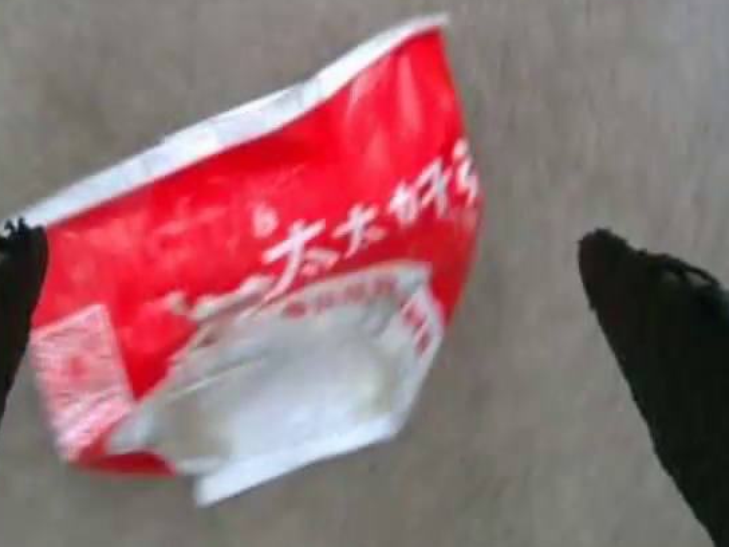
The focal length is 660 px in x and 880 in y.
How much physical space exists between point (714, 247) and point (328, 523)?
15.7 cm

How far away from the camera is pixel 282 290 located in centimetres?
20.7

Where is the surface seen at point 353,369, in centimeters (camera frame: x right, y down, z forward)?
(-0.4, 2.3, 21.1)

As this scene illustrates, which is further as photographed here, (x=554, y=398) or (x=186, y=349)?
(x=554, y=398)

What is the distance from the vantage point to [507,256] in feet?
0.794

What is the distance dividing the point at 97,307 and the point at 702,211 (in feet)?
0.705

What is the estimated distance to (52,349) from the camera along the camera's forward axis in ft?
0.641

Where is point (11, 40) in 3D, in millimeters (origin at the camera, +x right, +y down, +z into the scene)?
(-127, -63, 217)

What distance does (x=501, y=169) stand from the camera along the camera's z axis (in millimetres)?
244

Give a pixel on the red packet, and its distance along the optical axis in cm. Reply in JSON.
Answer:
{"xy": [261, 306], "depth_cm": 20.6}

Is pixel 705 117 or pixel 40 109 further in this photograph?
pixel 705 117

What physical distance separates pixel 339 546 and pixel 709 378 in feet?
0.494

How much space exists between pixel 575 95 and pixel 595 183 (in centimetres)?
2.5

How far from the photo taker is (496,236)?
0.794 ft

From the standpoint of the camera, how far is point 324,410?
21.4 cm

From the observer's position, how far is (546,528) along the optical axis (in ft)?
0.784

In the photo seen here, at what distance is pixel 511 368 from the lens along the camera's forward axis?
0.240 metres
